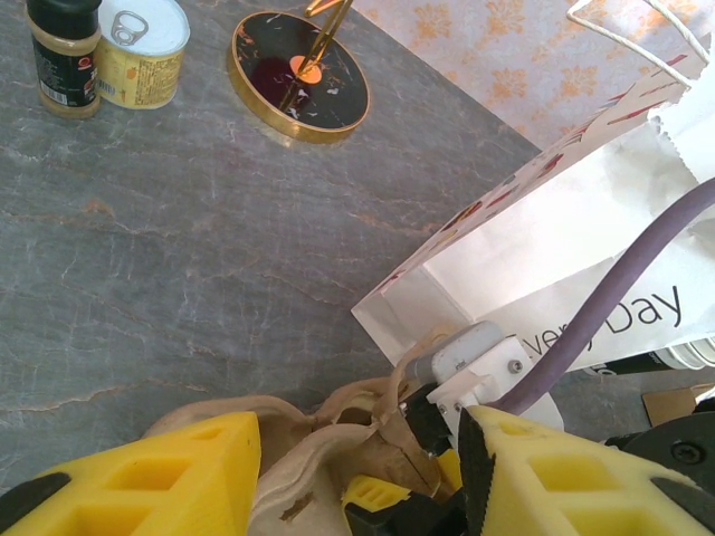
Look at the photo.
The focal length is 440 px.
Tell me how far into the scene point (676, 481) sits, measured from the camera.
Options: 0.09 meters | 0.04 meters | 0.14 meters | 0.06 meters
0.06 meters
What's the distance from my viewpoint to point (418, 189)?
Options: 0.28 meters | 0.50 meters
0.50 meters
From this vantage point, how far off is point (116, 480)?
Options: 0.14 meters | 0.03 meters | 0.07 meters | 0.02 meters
0.07 meters
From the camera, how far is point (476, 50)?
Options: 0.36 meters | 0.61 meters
0.61 meters
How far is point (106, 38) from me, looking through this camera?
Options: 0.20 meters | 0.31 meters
0.31 meters
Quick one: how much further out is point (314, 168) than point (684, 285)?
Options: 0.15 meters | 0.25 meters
0.25 meters
